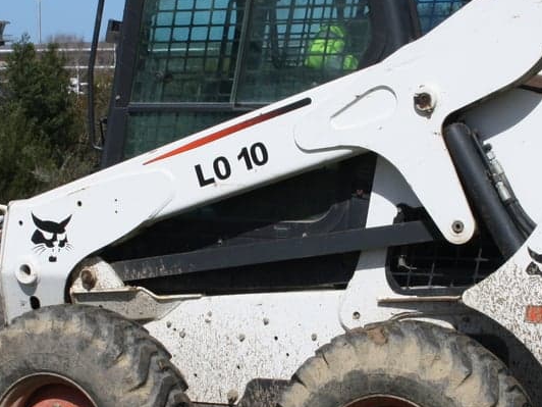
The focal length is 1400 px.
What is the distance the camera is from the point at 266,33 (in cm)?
590

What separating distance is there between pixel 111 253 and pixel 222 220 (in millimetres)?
536

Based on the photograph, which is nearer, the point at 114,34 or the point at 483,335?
the point at 483,335

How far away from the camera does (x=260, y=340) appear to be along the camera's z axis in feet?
18.8

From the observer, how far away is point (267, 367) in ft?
18.7

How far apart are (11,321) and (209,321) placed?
33.8 inches

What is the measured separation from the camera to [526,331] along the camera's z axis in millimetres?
5015

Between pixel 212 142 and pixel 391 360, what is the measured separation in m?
1.24

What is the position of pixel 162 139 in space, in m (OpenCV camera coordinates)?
(-0.47, -0.28, 6.10)

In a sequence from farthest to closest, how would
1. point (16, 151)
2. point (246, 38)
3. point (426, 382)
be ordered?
point (16, 151) → point (246, 38) → point (426, 382)

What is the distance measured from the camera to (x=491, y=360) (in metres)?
4.92

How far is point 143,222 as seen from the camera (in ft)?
19.2

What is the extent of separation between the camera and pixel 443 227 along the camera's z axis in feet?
17.2

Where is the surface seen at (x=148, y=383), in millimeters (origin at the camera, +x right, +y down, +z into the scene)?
(-482, 704, 5494)

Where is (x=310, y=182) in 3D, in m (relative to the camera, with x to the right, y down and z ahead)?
(0.16, -0.09, 5.70)

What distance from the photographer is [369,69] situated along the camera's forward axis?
536 cm

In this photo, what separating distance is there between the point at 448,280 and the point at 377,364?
25.7 inches

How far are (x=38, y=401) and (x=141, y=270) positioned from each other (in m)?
0.69

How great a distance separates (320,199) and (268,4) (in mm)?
867

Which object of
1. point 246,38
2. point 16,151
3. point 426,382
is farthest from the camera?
point 16,151

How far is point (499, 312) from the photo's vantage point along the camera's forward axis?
5.04 meters

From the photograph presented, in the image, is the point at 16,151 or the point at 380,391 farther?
the point at 16,151

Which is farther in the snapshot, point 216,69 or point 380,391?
point 216,69
